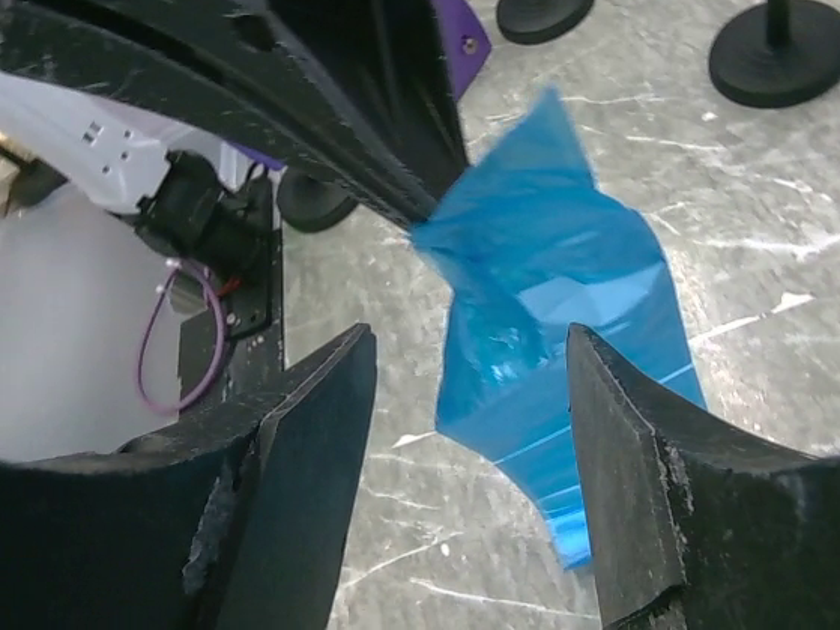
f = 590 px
the trash bag at (537, 253) distance (gripper tips) (inches): 1.2
